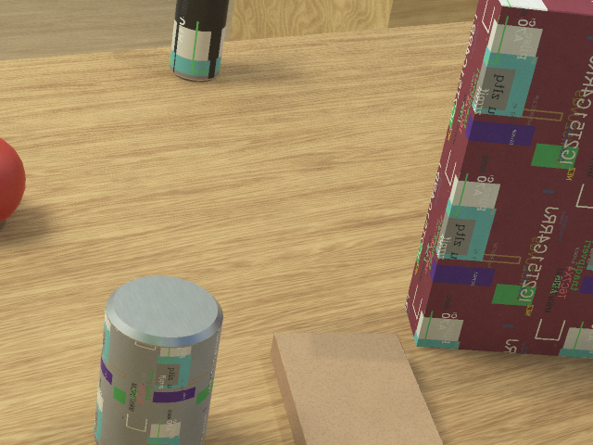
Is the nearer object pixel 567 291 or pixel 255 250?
pixel 567 291

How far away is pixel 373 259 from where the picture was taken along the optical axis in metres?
1.101

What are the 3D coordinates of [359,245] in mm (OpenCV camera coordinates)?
(54, 20, 1117)

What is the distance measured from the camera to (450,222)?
94.3cm

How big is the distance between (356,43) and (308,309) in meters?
0.553

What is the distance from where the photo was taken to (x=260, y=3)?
8.030 feet

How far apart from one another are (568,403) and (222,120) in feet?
1.567

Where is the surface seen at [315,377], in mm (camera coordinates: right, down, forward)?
(13, 110, 912)

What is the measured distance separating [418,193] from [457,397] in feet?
0.989

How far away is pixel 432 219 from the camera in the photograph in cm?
98.5

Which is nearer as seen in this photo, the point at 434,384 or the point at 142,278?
the point at 142,278

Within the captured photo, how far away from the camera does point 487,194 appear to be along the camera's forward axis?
933 mm

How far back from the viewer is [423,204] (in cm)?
119.6

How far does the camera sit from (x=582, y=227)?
0.956 metres

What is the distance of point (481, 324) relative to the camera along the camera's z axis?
0.996 meters

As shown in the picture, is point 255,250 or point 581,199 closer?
point 581,199

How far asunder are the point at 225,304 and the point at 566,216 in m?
0.271
